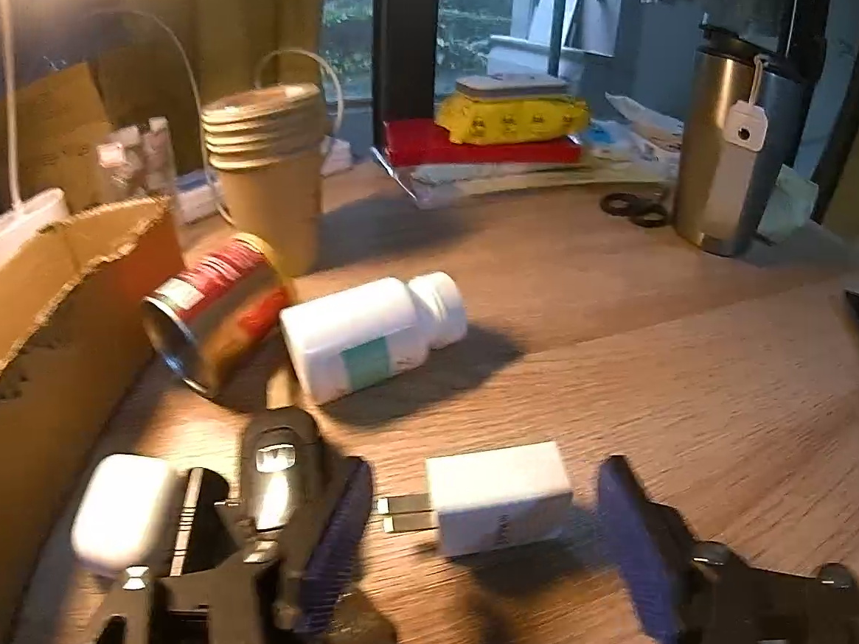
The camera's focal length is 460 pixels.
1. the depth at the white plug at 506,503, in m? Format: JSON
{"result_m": 0.123}
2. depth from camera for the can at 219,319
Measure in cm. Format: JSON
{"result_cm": 16.9}
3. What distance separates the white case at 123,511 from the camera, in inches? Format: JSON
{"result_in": 4.5}
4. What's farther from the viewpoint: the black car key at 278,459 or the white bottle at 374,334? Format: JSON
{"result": "white bottle"}
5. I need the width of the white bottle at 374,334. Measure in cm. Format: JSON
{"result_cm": 4.0}
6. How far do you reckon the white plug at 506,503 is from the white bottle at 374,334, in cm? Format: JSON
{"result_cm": 8.8}
